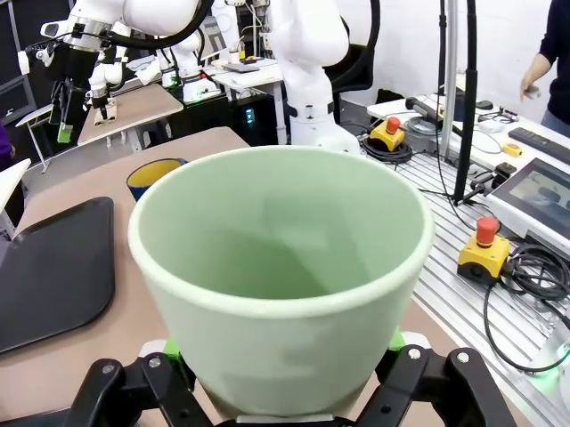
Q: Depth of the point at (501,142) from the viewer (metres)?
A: 0.8
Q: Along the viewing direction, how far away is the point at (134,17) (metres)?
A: 0.4
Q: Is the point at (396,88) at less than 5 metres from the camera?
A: yes
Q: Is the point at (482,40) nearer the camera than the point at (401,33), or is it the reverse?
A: point at (482,40)
